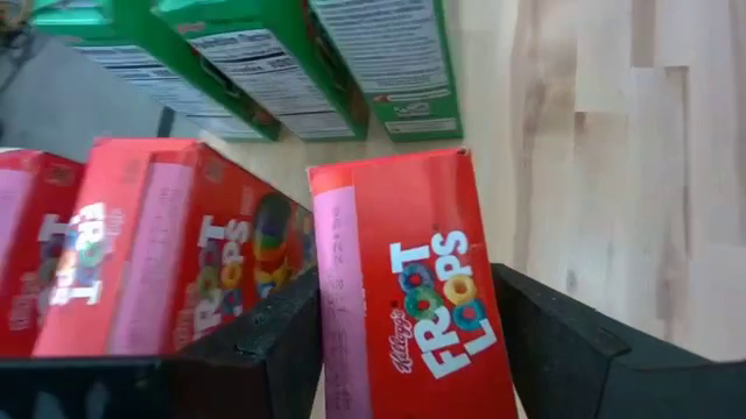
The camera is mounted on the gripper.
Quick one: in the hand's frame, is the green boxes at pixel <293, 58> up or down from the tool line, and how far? Up: 0.062 meters
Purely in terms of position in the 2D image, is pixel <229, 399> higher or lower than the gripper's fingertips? Lower
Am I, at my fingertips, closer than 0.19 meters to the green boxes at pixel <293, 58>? Yes
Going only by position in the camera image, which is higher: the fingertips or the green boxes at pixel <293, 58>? The green boxes at pixel <293, 58>
